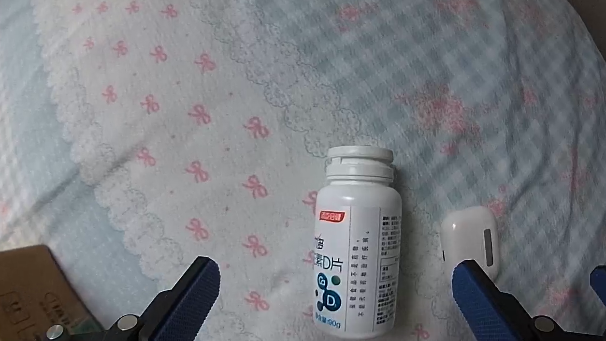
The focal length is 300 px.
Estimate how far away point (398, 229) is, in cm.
15.8
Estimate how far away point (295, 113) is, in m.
0.19
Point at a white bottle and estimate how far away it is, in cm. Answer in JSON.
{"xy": [357, 237], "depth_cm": 14.7}
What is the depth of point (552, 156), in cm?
20.4
